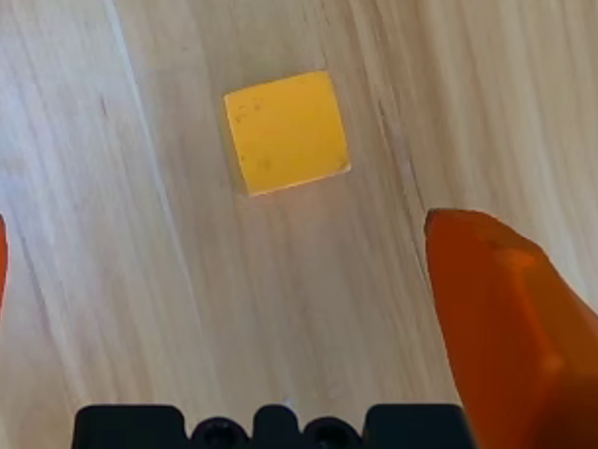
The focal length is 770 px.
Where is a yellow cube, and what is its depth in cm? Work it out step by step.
Position in the image: (291, 144)
Endpoints: (236, 145), (339, 119)
Apparent size = √((339 - 236)² + (145 - 119)²) = 106 px
True size ≈ 3.8 cm
Depth = focal length · true size / apparent size = 770 · 3.8 / 106 = 27.6 cm
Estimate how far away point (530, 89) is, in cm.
32.2
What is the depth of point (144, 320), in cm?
32.1
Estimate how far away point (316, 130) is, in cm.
27.9
